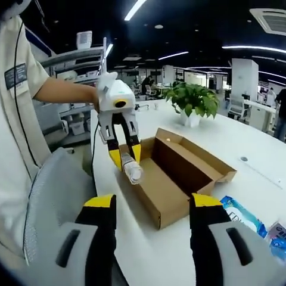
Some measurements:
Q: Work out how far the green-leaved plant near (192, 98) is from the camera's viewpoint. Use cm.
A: around 67.5 centimeters
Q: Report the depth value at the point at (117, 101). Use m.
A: around 0.224 meters
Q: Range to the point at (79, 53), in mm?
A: around 1707 millimeters
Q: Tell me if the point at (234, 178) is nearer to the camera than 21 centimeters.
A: no
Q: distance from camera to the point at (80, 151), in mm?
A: around 2213 millimeters
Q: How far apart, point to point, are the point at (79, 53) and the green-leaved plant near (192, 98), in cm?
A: around 232.4 centimeters
